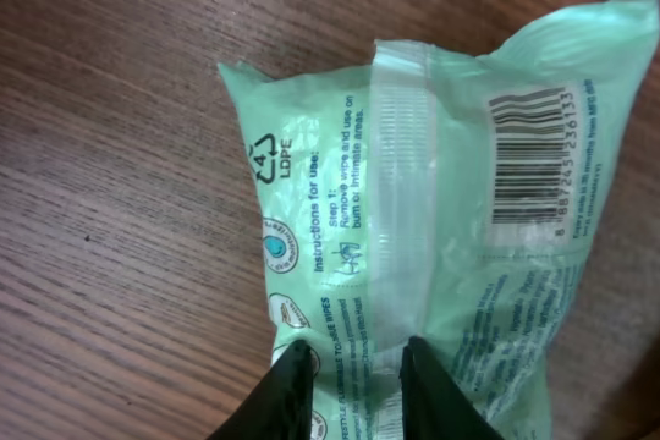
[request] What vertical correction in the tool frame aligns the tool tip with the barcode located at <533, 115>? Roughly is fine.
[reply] up 2 in
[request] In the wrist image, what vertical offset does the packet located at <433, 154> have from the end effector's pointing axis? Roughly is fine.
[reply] up 2 in
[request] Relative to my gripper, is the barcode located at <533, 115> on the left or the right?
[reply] right
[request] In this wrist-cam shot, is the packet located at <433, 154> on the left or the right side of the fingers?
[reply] right
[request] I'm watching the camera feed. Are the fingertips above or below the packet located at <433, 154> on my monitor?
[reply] below
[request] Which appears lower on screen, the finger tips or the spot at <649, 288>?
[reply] the finger tips
